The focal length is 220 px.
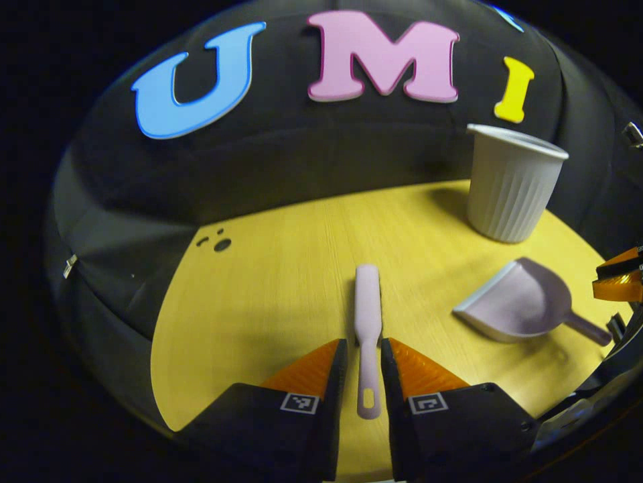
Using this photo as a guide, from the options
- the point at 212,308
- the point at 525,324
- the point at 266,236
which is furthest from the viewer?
the point at 266,236

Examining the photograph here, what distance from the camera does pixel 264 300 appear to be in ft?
1.030

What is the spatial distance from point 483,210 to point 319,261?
0.331 m

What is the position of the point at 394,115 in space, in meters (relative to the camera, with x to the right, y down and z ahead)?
(0.135, -0.295, 0.347)

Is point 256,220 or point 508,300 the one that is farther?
point 256,220

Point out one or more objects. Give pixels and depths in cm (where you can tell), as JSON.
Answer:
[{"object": "broom", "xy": [367, 315]}, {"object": "yellow table", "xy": [253, 295], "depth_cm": 32.4}]

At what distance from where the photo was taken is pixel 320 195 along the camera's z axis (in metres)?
0.487

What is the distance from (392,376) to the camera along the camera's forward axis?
8.5cm

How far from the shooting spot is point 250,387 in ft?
0.234

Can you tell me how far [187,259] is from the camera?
429mm

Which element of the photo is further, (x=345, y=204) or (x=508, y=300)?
(x=345, y=204)

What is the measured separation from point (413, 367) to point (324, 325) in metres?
0.186

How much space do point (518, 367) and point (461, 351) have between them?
94mm

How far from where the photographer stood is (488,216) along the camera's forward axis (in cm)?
31.4

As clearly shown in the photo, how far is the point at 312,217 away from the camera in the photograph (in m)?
0.475

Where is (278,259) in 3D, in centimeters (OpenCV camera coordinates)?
(-7.7, 3.7, 38.0)

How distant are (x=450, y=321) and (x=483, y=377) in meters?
0.102

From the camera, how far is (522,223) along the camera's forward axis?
10.50 inches
